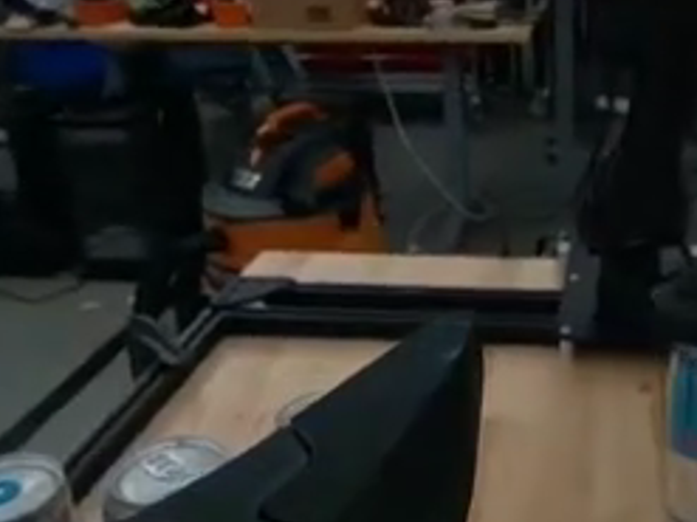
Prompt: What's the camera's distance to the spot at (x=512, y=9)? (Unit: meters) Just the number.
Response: 2.80

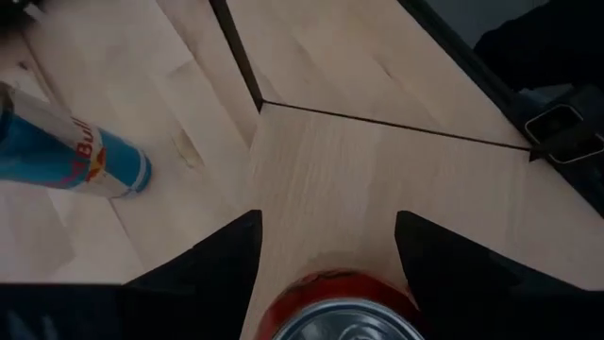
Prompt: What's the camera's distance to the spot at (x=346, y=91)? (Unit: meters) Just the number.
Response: 0.28

